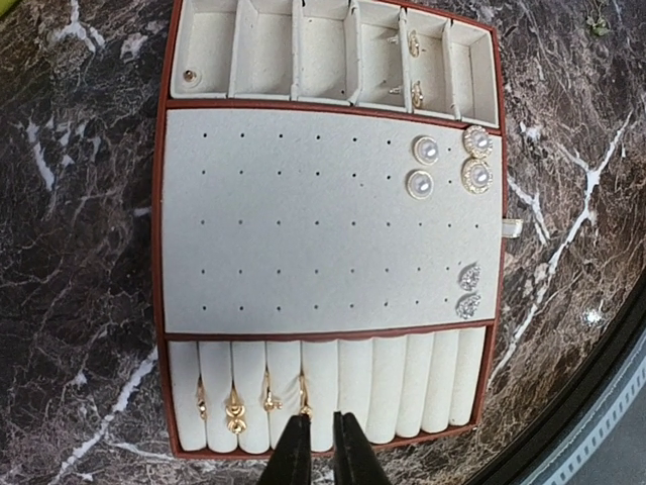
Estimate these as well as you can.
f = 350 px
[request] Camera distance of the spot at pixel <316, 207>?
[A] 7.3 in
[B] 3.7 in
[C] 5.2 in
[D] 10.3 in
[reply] [C] 5.2 in
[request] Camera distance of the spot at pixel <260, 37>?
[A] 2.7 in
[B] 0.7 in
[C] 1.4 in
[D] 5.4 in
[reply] [D] 5.4 in
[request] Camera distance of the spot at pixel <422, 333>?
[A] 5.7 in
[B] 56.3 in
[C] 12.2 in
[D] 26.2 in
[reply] [A] 5.7 in
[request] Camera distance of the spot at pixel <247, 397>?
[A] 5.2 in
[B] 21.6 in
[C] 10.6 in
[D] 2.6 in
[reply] [A] 5.2 in
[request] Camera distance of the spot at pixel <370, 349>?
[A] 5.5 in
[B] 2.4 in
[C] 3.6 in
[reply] [A] 5.5 in
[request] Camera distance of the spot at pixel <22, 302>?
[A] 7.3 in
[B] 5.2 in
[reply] [B] 5.2 in
